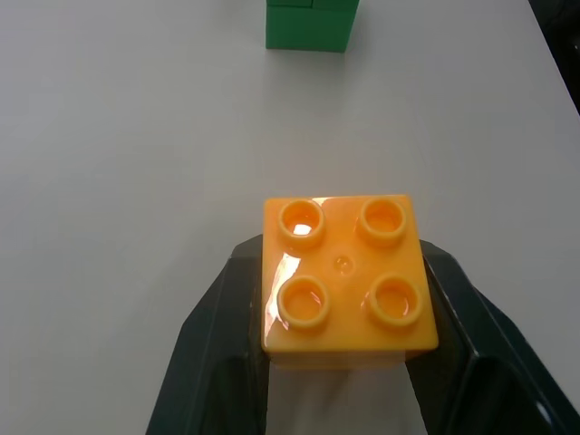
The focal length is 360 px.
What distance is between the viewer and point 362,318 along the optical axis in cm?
6.8

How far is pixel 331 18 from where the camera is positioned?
139 mm

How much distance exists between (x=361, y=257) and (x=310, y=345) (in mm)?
20

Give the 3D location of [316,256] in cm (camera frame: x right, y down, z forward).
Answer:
(0.6, 0.8, 7.4)

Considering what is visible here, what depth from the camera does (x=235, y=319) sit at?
6.3 centimetres

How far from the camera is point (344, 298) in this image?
70 mm

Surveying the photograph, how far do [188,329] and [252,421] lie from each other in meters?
0.022

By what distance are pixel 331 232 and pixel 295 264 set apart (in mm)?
10

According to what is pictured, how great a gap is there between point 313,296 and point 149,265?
0.057m

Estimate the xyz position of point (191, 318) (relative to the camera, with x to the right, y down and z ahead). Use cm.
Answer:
(-1.8, 1.8, 6.6)

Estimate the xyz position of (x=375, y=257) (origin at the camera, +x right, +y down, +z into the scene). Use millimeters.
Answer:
(17, 8, 73)

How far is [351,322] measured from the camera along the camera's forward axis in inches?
2.67

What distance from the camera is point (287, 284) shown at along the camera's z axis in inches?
2.69

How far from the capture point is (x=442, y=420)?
66 millimetres

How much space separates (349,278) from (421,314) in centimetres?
1.5

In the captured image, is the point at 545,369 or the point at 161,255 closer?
the point at 545,369

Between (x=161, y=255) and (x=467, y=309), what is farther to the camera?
(x=161, y=255)

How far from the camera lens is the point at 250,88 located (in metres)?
0.143

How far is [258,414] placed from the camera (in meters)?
0.068
